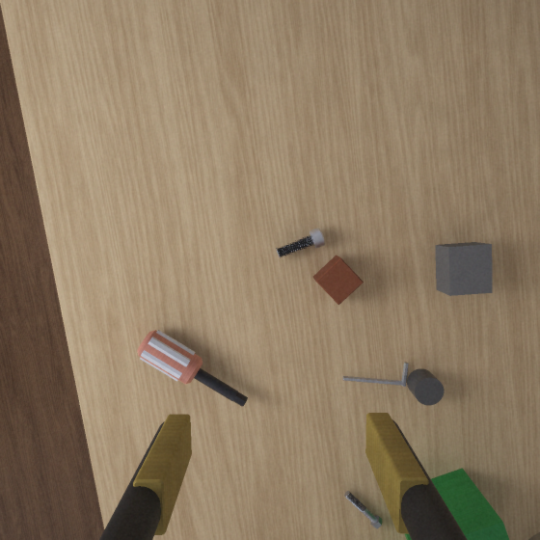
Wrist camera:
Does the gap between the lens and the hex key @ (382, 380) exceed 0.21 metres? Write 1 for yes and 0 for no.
1
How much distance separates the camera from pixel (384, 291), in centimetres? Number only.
35.7
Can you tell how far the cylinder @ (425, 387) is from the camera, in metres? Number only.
0.345
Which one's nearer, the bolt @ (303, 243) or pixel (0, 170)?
bolt @ (303, 243)
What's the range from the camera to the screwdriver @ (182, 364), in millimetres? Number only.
340
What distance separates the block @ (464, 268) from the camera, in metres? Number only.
0.326
